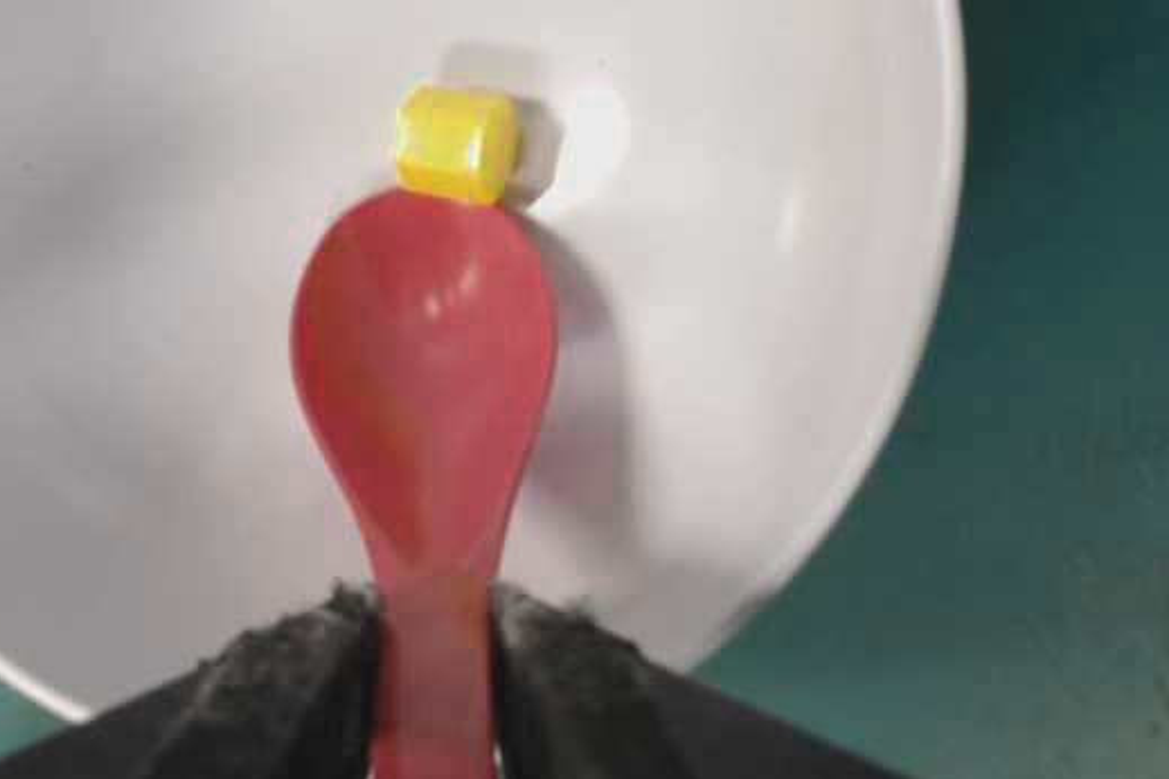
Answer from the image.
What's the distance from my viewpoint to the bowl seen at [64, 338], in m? 0.216
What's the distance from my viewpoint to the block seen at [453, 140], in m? 0.201
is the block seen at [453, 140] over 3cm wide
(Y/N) N.
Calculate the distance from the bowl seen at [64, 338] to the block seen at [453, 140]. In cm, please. 6.4
